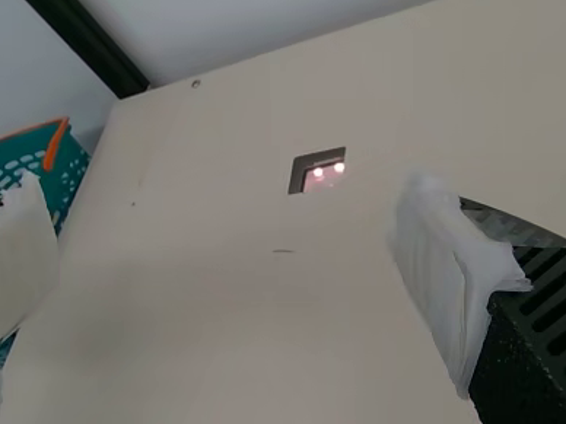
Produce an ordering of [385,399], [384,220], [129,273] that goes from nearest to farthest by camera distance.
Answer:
[385,399] → [384,220] → [129,273]

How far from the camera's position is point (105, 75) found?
877 millimetres

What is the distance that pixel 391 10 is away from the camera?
0.734 meters

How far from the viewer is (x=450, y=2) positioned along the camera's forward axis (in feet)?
2.130

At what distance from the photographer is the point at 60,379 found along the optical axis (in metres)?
0.622

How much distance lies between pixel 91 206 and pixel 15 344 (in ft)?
0.669

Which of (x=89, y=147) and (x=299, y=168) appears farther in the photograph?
(x=89, y=147)

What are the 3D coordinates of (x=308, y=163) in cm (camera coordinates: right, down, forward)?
(2.7, -5.2, 61.9)

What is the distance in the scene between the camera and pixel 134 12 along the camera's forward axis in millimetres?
813

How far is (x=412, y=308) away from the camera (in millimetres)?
473

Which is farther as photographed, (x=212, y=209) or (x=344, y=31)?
(x=344, y=31)

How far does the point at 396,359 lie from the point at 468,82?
286 millimetres

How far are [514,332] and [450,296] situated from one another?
0.016 metres

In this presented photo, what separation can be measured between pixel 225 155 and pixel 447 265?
614 millimetres

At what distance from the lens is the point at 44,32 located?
0.873 m

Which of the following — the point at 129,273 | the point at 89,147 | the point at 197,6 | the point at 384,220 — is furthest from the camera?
the point at 89,147

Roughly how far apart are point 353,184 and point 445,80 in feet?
0.467

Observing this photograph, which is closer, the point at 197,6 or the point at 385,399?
the point at 385,399

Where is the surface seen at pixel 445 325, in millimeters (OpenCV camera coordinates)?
(27, 19, 97)

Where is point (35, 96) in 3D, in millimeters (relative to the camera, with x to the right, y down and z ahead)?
(-442, -206, 1002)

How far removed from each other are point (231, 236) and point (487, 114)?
283 mm

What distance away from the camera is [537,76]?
21.06 inches

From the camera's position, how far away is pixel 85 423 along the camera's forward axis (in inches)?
22.46
